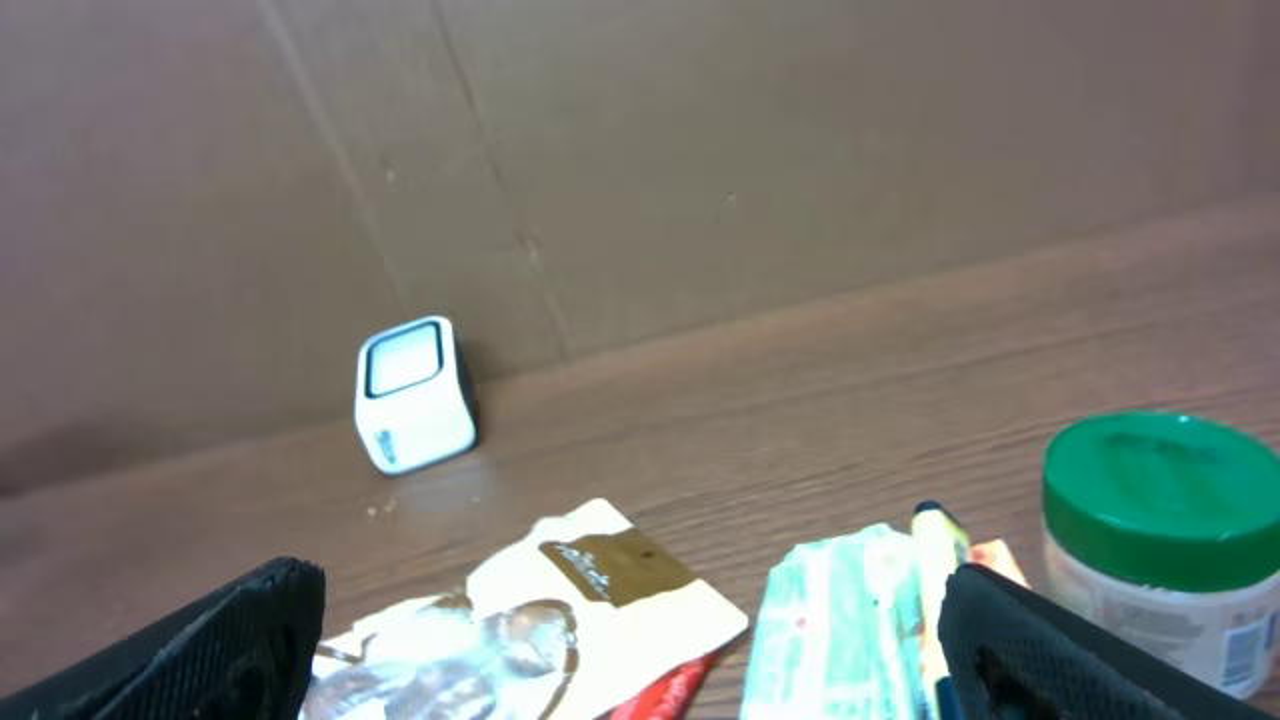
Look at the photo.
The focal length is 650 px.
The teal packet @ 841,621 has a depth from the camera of 26.0 cm.
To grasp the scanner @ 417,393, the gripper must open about 9.7 cm.
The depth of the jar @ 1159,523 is 19.8 cm.
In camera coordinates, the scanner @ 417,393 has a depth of 54.2 cm.
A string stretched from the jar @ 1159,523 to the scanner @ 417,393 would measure 48.6 cm.
